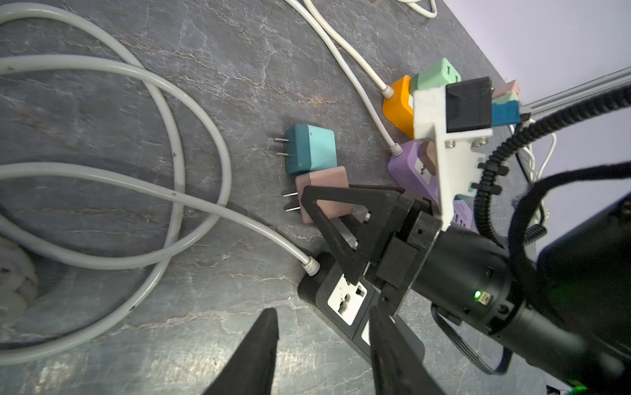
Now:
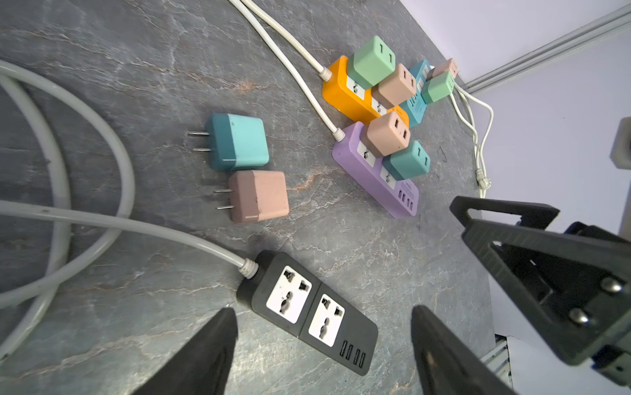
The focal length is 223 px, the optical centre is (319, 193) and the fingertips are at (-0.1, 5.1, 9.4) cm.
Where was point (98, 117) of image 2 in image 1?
[210, 121]
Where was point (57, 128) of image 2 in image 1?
[180, 128]
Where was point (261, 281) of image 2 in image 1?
[324, 279]
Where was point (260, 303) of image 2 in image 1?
[322, 299]
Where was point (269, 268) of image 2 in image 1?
[332, 268]
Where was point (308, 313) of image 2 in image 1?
[363, 318]
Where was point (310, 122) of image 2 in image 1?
[370, 136]
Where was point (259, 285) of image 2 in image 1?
[323, 282]
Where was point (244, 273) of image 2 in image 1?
[308, 269]
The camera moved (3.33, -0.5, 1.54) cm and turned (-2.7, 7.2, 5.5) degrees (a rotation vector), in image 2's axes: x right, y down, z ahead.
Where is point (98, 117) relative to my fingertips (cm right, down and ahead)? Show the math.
Match in image 1: (210, 121)
Lens distortion: small
With the camera's turn undone = (210, 121) rotated by (2.7, -7.2, -5.5) degrees = (163, 116)
Disparity in x = 163 - 98 = 65 px
Pixels from centre = 163 - 319 = -156 px
Depth = (focal length * move right - pixels from centre * move ahead) / disparity = (223 * 3.33 - (-156) * 1.54) / 65 = (742.59 - (-240.24)) / 65 = 982.83 / 65 = 15.1 cm
Right of the camera ≈ -15.1 cm
Down from the camera ≈ -4.8 cm
Offset = (right, down, depth) - fingertips = (-15.1, -4.8, 15.1) - (-0.1, 5.1, 9.4) = (-15.0, -9.9, 5.7) cm
If I closed now, would that point be between the fingertips? no
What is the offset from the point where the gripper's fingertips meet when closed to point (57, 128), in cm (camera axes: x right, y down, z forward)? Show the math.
Match in image 1: (180, 128)
Lens distortion: small
With the camera's turn undone = (180, 128) rotated by (2.7, -7.2, -5.5) degrees = (128, 126)
Disparity in x = 128 - 57 = 71 px
Pixels from centre = 128 - 319 = -191 px
Depth = (focal length * move right - pixels from centre * move ahead) / disparity = (223 * 3.33 - (-191) * 1.54) / 71 = (742.59 - (-294.14)) / 71 = 1036.73 / 71 = 14.6 cm
Right of the camera ≈ -17.3 cm
Down from the camera ≈ -4.0 cm
Offset = (right, down, depth) - fingertips = (-17.3, -4.0, 14.6) - (-0.1, 5.1, 9.4) = (-17.2, -9.1, 5.2) cm
If I closed now, would that point be between the fingertips? no
